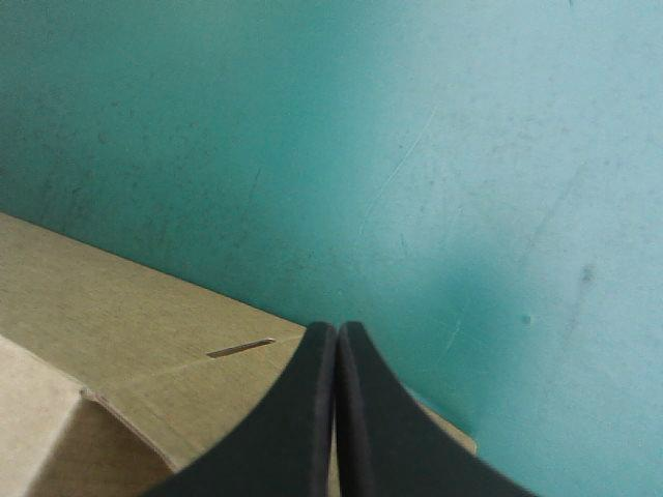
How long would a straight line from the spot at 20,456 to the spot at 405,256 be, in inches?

Just about 8.2 in.

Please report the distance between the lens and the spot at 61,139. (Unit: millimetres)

358 mm from the camera.

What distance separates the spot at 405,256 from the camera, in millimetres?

Roughly 289 mm.

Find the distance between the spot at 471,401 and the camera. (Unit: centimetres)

Roughly 27.6 cm from the viewpoint.

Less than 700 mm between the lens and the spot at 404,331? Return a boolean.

true

